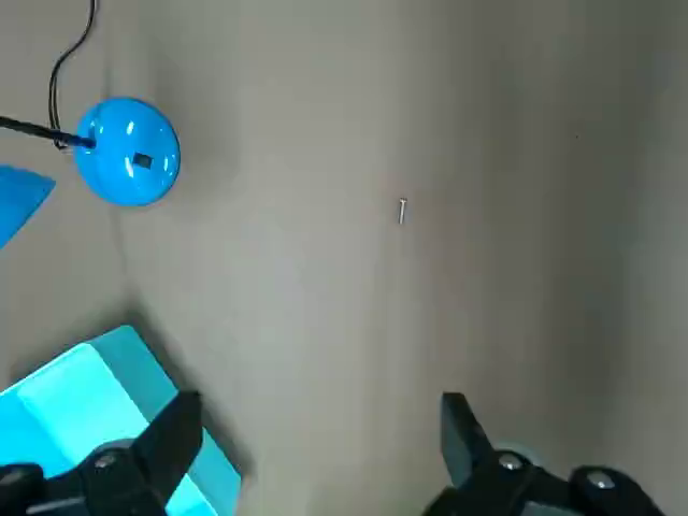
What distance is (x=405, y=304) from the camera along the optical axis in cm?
59.0

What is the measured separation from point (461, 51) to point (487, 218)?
0.218 m

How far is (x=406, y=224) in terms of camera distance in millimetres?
570

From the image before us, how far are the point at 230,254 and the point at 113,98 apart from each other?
256 mm

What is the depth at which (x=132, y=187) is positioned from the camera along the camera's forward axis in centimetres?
54.8

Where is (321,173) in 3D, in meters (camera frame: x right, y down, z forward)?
(-0.032, -0.121, 0.560)

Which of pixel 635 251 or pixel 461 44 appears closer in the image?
pixel 461 44

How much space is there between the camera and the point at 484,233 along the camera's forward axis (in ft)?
1.865

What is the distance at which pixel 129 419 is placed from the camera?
62.6 centimetres

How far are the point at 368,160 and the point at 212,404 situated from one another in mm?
426

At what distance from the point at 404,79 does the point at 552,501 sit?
53.1 cm

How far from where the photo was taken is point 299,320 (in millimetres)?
600

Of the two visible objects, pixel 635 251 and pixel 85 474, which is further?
pixel 635 251

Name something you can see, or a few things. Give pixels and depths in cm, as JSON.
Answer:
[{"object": "teal bin", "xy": [87, 409], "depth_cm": 62.4}, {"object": "long screw", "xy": [402, 211], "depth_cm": 56.6}]

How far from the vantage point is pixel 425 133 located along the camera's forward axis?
54.7 centimetres

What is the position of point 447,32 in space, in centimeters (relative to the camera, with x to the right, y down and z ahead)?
(12.9, -29.2, 52.3)

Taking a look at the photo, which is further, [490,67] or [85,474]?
[490,67]

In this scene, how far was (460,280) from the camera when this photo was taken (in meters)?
0.581
